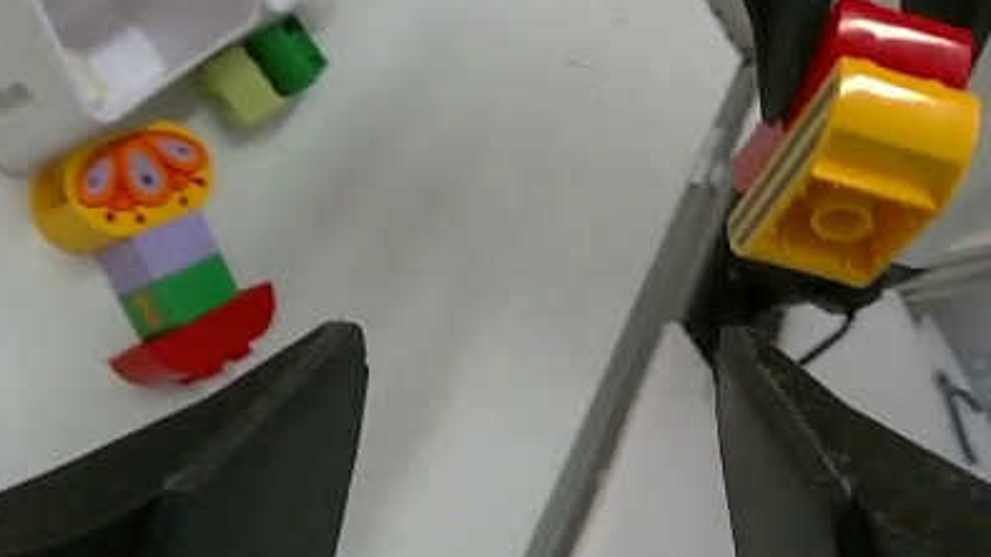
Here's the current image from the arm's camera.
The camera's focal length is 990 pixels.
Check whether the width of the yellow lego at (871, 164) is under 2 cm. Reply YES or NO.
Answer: NO.
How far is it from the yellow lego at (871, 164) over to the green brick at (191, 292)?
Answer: 28.0 cm.
